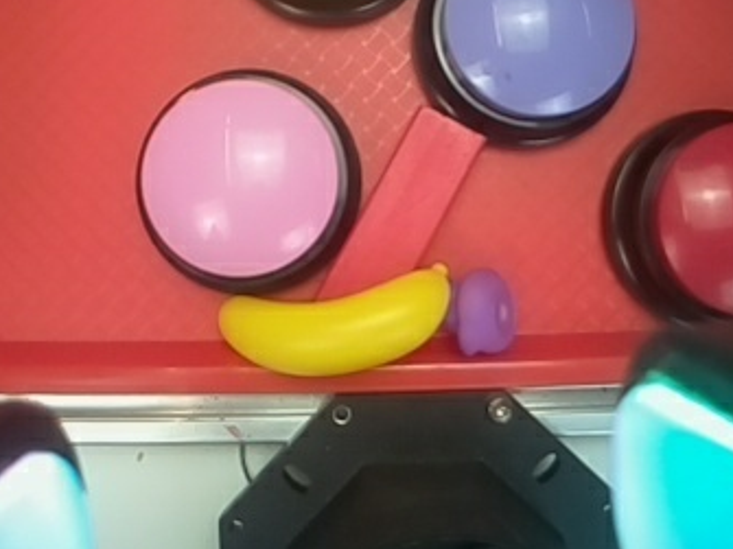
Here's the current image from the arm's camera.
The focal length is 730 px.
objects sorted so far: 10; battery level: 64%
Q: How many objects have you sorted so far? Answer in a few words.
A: 10 objects
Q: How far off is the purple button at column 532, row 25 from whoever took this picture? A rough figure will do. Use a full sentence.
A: The camera depth at the purple button at column 532, row 25 is 254 millimeters.
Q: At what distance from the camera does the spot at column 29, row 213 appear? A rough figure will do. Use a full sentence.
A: The distance from the camera to the spot at column 29, row 213 is 287 millimeters.
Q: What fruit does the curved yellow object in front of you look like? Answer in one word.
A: Banana
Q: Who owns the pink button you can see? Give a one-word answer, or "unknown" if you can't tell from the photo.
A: Unknown
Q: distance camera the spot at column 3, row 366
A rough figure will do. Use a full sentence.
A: The estimated depth of the spot at column 3, row 366 from the camera is 280 millimeters.
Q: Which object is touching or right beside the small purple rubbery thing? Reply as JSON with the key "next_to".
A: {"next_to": "banana"}
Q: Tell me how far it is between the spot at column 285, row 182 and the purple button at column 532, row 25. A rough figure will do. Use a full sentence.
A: The actual distance between the spot at column 285, row 182 and the purple button at column 532, row 25 is close to 106 millimeters.
